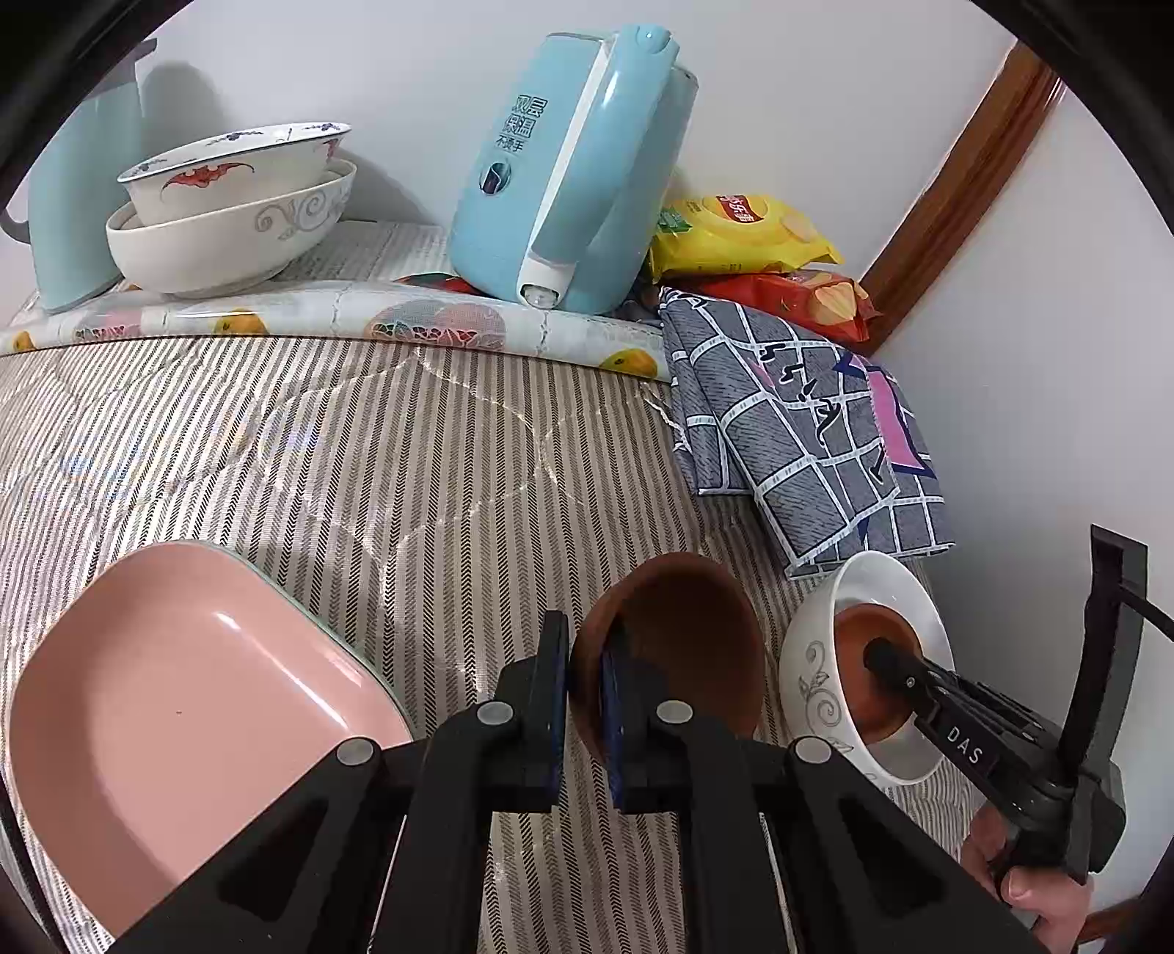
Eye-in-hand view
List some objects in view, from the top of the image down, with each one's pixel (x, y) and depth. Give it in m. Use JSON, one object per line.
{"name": "light blue electric kettle", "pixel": [560, 207], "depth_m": 0.185}
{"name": "yellow snack bag", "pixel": [729, 234], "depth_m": 0.307}
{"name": "red snack bag", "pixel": [833, 306], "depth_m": 0.285}
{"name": "gray plaid cloth", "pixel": [832, 456], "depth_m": 0.277}
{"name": "white bowl", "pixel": [812, 698], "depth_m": 0.159}

